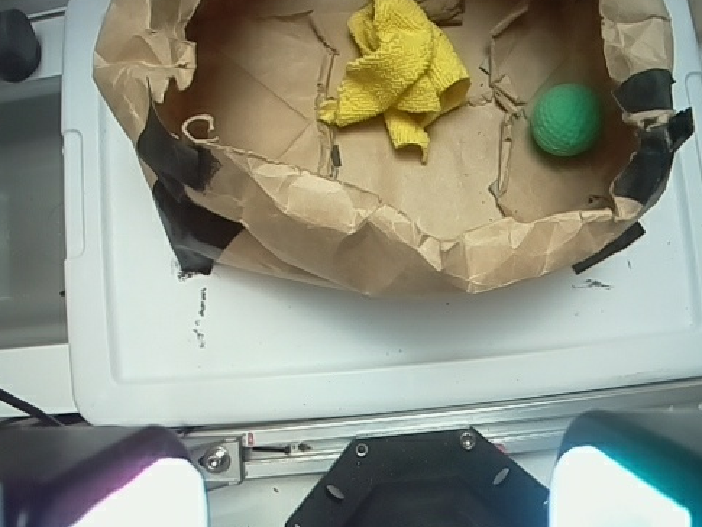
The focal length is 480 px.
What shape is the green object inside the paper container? Round, like a ball
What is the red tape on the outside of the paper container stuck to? The tape is black, not red; it's stuck to the brown paper.
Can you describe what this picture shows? A robot gripper's camera looks down at an open brown paper container patched with black tape, holding a yellow cloth and a green ball, on a white plastic surface.
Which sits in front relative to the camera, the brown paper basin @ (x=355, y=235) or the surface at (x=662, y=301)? the brown paper basin @ (x=355, y=235)
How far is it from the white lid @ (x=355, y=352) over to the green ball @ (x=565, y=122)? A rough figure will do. 18 cm
